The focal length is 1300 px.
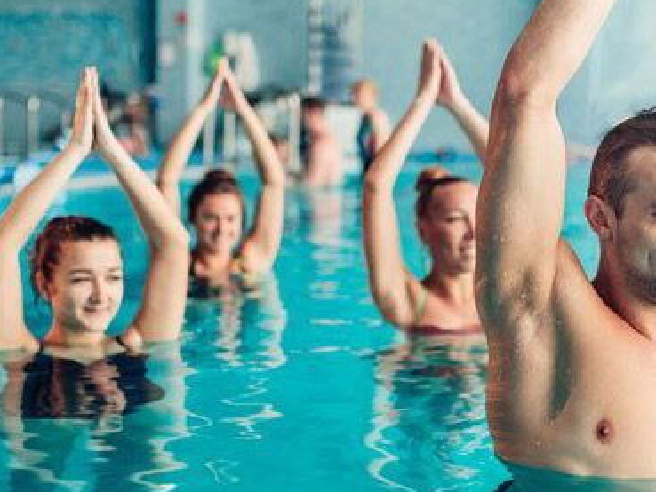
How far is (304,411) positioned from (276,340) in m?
1.14

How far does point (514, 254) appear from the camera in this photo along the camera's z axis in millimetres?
1944

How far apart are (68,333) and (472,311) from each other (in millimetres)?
1279

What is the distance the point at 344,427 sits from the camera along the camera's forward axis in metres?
3.40

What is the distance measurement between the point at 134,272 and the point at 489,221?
484cm

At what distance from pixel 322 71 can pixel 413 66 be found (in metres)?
1.22

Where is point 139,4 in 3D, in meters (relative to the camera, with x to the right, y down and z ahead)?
(-2.53, -3.24, 17.58)

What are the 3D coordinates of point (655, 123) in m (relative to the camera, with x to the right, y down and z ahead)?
(0.51, -0.19, 2.02)

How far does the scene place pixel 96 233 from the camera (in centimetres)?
362

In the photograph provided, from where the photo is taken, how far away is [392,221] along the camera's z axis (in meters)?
3.68

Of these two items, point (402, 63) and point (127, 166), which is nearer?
point (127, 166)

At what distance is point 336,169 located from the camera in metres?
11.3

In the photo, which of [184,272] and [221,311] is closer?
[184,272]

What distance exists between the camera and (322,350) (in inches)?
178

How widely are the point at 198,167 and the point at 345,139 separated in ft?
6.49

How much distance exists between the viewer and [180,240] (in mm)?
3611

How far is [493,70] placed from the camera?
1668cm

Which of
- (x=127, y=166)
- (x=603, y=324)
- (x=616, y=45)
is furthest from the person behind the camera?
(x=616, y=45)

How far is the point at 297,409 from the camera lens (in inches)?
142

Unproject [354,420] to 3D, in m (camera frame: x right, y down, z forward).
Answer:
(0.07, 0.46, 3.48)

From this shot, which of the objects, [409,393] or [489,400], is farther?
[409,393]

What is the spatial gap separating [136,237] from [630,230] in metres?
6.33

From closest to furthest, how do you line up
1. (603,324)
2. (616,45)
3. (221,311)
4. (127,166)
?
(603,324)
(127,166)
(221,311)
(616,45)
